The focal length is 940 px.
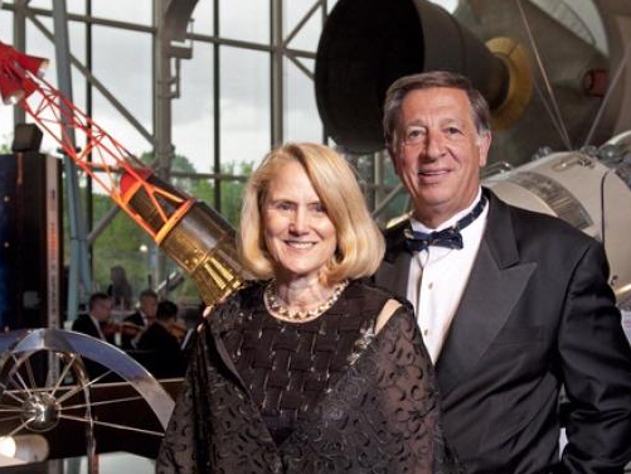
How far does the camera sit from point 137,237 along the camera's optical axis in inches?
482

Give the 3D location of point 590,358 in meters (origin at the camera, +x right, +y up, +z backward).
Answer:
(0.57, -0.25, -1.93)

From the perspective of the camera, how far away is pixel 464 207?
205 cm

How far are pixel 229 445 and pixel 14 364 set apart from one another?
70 centimetres

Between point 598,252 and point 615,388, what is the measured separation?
0.94 feet

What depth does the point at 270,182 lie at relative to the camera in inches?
67.2

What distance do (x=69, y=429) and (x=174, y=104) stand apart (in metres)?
8.96

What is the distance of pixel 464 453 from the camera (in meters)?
1.86

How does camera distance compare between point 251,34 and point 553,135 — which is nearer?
point 553,135

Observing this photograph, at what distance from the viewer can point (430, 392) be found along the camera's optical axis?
1.62 meters

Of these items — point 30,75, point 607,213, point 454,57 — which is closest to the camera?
point 607,213

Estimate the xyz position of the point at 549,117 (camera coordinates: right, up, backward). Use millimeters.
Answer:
(1922, 975, -7735)

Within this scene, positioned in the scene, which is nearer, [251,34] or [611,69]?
[611,69]

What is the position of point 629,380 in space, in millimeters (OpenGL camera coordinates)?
(656, -299, -1958)

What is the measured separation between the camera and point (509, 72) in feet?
25.2

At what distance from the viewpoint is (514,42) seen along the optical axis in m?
7.78

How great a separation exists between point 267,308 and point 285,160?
0.28m

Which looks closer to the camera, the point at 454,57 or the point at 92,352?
the point at 92,352

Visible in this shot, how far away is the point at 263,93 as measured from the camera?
13.6 meters

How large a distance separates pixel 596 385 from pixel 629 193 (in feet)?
7.83

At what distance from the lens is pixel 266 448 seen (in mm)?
1604

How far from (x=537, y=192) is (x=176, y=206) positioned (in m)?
1.49

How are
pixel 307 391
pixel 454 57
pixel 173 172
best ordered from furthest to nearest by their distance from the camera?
pixel 173 172 → pixel 454 57 → pixel 307 391
